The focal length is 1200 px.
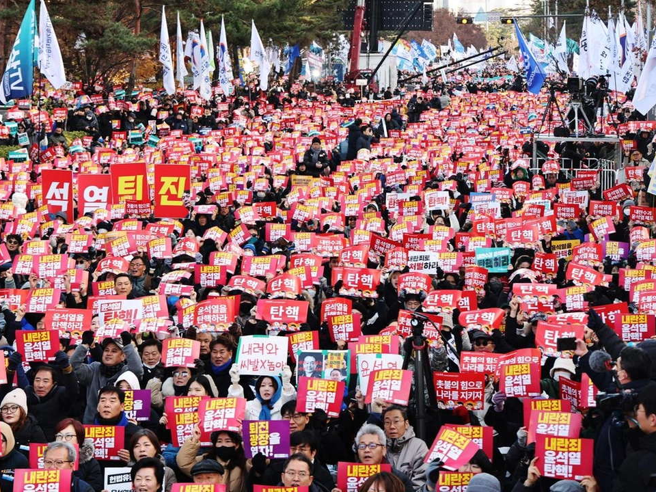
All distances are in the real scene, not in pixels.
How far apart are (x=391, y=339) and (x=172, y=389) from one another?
5.25 ft

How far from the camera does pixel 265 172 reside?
68.2ft

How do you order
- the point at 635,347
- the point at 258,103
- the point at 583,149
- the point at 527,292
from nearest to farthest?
the point at 635,347, the point at 527,292, the point at 583,149, the point at 258,103

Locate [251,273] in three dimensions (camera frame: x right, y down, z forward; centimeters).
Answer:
(-78, 28, 1219)

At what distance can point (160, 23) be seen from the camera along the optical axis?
41.4m

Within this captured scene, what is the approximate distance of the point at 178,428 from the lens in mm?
7378

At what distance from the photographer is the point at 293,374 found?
8.84 m

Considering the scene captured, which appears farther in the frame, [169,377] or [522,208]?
[522,208]

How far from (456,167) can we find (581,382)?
14016mm

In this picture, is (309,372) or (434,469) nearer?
(434,469)

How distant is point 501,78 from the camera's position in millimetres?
67881

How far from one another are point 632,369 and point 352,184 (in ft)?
43.1

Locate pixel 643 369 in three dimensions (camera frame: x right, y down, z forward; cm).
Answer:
(151, 59, 578)

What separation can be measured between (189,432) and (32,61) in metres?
15.2

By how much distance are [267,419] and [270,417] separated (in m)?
0.28

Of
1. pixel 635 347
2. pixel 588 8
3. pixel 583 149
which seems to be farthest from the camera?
pixel 588 8

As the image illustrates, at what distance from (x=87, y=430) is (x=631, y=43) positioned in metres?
28.6

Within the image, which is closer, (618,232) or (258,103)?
(618,232)

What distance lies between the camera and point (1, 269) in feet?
42.5

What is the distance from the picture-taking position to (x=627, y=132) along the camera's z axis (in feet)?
81.0

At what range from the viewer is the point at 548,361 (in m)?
8.78

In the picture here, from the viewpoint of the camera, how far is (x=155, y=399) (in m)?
8.34

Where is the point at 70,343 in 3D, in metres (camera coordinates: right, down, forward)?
(-2.11, 0.80, 9.74)
